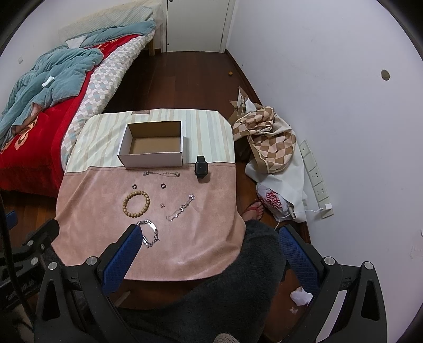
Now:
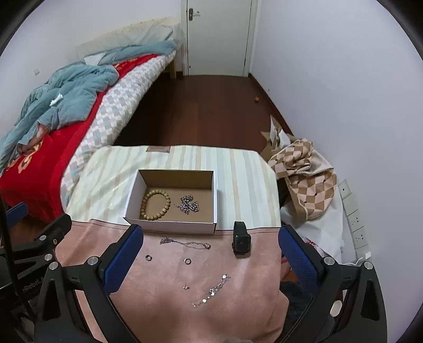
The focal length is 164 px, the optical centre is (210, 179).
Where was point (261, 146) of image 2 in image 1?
[229, 112]
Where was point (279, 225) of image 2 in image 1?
[232, 162]
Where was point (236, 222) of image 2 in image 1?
[198, 156]
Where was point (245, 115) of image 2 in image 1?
[218, 87]
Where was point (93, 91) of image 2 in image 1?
[83, 71]
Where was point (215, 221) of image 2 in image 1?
[181, 150]
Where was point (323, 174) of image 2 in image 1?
[284, 134]
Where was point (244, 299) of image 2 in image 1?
[206, 214]
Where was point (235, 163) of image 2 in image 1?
[200, 118]
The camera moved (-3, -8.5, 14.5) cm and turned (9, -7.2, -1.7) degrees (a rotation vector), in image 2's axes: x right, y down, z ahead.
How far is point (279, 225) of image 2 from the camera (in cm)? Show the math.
Match in image 1: (232, 162)
Lens distortion: too large to triangulate
Estimated depth ≈ 36.2 cm
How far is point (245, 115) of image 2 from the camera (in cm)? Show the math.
Match in image 1: (218, 87)
Lens distortion: too large to triangulate
Estimated depth ≈ 141.6 cm
